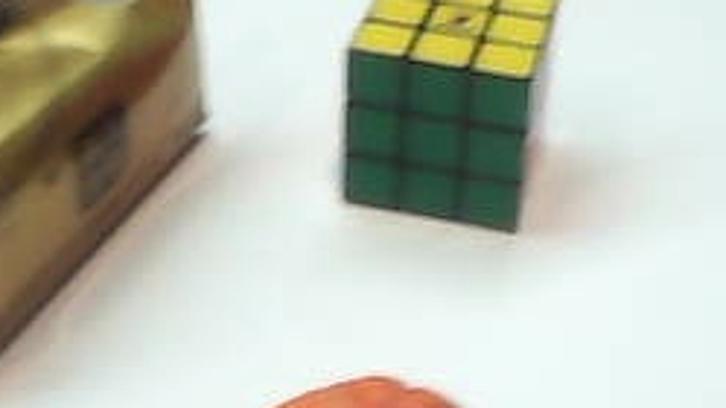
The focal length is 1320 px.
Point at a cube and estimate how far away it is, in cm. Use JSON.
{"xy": [444, 59], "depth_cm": 38.8}
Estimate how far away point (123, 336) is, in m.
0.363
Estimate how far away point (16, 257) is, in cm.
34.6
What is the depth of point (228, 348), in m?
0.362
